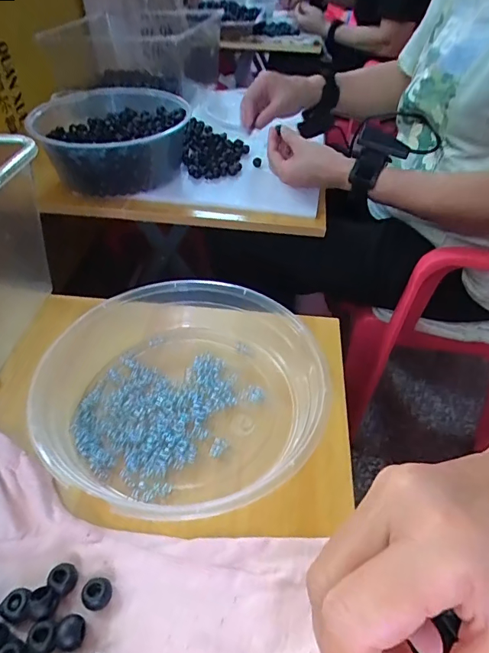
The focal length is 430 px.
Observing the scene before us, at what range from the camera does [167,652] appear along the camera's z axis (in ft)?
0.736

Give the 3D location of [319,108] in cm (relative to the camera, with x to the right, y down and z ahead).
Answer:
(12.5, -36.2, 71.9)

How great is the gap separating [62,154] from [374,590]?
24.29 inches

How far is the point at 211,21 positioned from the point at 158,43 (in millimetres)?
177

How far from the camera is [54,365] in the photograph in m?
0.324

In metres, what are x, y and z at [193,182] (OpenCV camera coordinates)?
(-0.079, -0.224, 0.672)

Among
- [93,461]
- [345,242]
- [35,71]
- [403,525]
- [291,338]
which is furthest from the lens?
[35,71]

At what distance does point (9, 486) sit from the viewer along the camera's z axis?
28.0 cm

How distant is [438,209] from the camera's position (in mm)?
545

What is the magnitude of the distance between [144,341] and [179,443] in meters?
0.111

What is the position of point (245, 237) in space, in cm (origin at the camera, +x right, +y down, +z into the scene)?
(0.2, -13.3, 64.7)

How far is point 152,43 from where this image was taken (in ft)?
3.290

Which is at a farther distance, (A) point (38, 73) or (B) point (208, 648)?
(A) point (38, 73)

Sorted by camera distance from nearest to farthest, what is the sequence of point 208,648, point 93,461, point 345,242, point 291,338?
point 208,648 → point 93,461 → point 291,338 → point 345,242

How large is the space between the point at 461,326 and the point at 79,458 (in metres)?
0.612

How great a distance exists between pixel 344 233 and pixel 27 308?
43.2cm

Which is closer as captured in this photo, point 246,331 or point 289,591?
point 289,591

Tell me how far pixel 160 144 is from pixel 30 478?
473mm

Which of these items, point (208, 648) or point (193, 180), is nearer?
point (208, 648)

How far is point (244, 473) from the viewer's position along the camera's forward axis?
303mm

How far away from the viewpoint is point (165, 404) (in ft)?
1.074

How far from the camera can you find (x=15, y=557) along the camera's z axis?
0.827 ft

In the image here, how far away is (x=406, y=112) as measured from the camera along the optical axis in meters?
0.638
